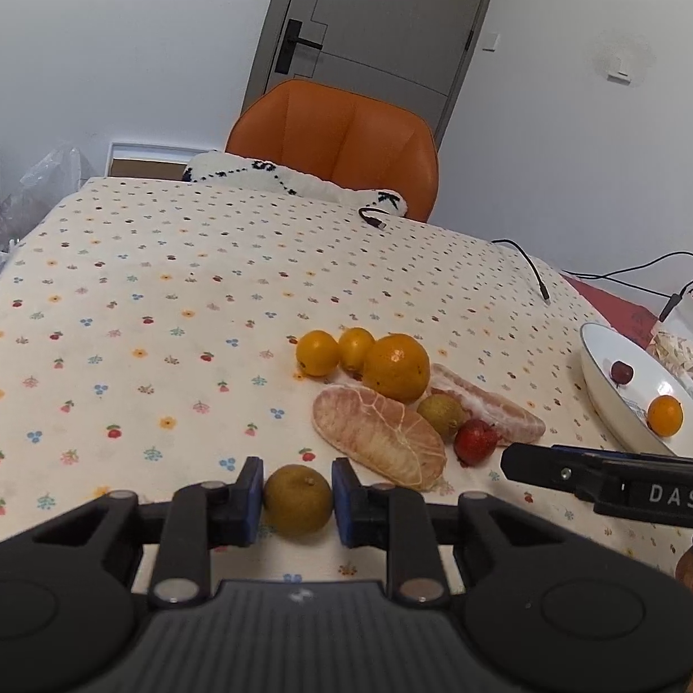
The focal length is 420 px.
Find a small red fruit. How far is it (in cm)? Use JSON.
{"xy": [475, 442], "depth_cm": 20.9}
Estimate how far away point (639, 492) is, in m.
0.115
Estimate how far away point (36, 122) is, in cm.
120.9
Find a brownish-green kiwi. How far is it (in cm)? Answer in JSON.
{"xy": [296, 499], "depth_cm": 13.5}
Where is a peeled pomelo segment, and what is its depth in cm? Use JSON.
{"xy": [378, 437], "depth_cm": 19.8}
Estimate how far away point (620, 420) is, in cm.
25.7
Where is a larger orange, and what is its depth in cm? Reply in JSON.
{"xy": [395, 366], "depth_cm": 21.9}
